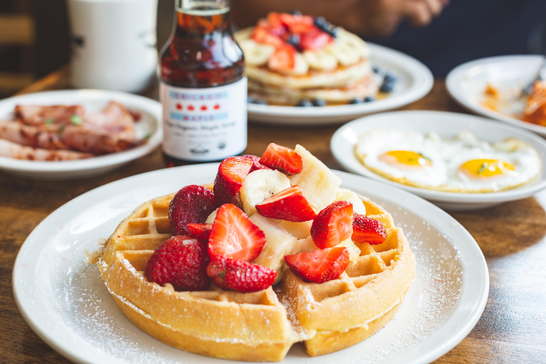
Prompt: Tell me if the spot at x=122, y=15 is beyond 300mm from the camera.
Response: Yep.

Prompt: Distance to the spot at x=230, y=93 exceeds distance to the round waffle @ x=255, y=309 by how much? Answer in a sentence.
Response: The gap is 164mm.

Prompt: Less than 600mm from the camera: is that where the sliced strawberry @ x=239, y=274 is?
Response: Yep.

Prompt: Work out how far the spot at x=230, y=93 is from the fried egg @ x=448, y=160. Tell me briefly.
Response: Best guess: 207mm.

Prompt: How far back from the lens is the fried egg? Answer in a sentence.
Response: The fried egg sits about 648mm away.

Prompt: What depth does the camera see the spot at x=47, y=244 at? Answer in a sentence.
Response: The camera is 474mm from the spot at x=47, y=244.

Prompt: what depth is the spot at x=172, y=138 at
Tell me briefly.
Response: 586mm.

